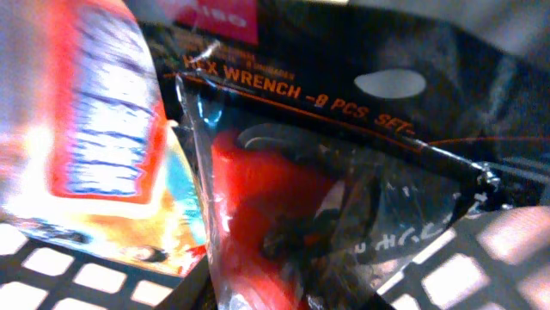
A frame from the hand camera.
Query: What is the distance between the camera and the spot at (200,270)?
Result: roughly 7.1cm
